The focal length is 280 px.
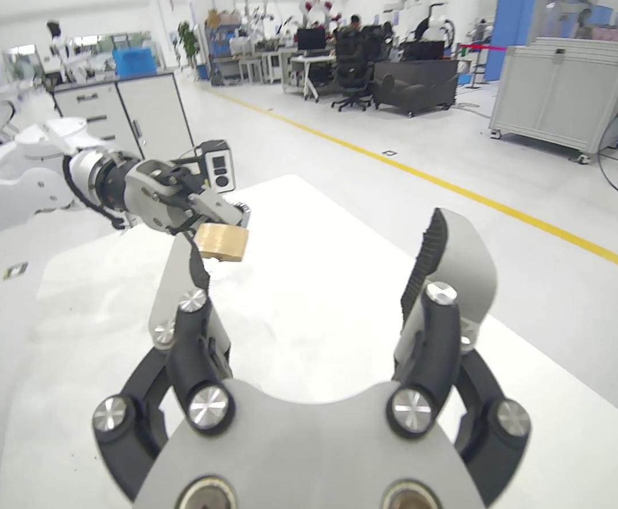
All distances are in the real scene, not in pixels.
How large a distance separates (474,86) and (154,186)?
6070 millimetres

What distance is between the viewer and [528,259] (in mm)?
1401

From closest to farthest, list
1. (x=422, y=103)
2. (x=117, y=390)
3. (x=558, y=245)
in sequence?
(x=117, y=390), (x=558, y=245), (x=422, y=103)

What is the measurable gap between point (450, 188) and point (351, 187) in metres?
0.713

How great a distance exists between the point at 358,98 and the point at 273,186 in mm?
4104

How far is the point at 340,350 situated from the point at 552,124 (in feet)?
9.629

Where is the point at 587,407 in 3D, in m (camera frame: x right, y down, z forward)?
(0.282, 0.156, 0.278)

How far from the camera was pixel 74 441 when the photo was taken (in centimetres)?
29.4

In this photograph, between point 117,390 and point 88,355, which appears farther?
point 88,355

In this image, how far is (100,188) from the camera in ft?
0.886

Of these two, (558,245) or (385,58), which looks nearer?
(558,245)

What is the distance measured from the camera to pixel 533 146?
240.7cm

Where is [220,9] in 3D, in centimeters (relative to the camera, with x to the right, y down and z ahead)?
(-173.6, -480.9, 470.2)

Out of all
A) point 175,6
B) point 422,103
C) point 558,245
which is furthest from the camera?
point 175,6

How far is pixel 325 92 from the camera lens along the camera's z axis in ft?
15.958

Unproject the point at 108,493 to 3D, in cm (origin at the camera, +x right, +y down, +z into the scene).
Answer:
(-19.1, 23.0, 25.7)

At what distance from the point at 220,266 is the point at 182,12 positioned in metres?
7.467

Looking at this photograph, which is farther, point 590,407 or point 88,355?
point 88,355

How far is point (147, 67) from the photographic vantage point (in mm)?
2170

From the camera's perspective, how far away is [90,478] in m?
0.267

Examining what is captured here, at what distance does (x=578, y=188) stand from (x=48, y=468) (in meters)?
2.735

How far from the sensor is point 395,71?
3289 mm

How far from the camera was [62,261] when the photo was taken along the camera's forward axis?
21.62 inches
